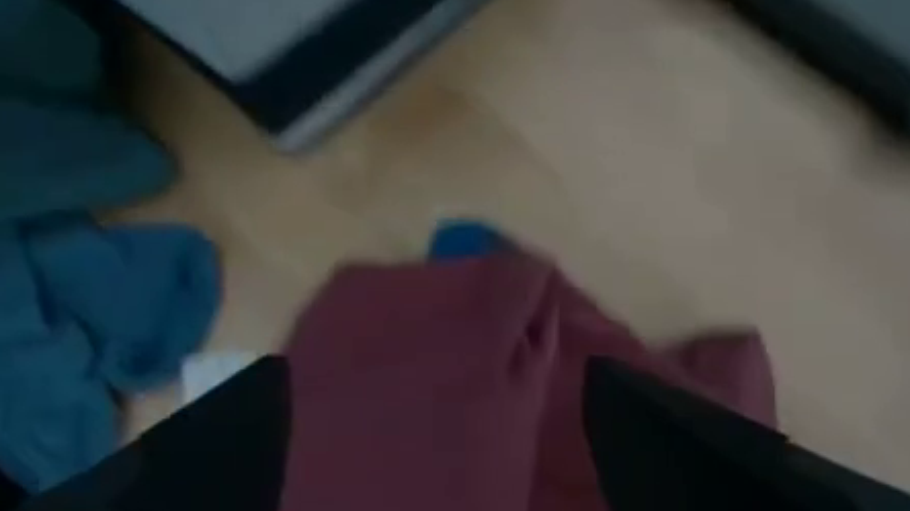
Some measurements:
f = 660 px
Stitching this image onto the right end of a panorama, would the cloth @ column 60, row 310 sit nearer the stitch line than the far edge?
yes
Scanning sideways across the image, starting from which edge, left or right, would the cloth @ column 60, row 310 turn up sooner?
left
